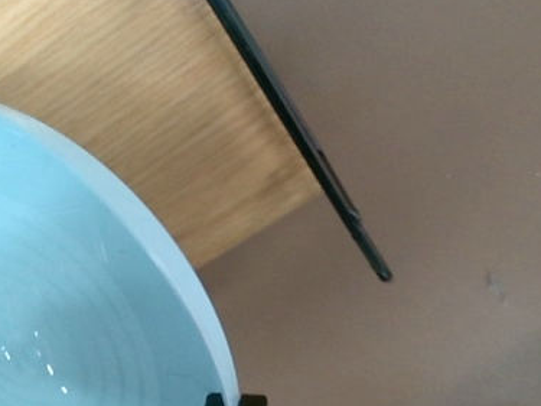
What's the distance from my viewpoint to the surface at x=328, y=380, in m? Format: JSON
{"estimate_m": 0.515}
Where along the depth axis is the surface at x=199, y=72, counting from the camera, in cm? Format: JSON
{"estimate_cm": 22.9}
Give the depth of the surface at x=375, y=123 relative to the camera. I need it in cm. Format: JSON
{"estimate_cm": 41.9}
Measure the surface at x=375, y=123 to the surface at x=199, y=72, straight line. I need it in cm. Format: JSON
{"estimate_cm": 21.9}
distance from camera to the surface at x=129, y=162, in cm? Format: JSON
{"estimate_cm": 24.1}
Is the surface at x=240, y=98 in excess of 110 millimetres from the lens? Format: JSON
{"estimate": true}
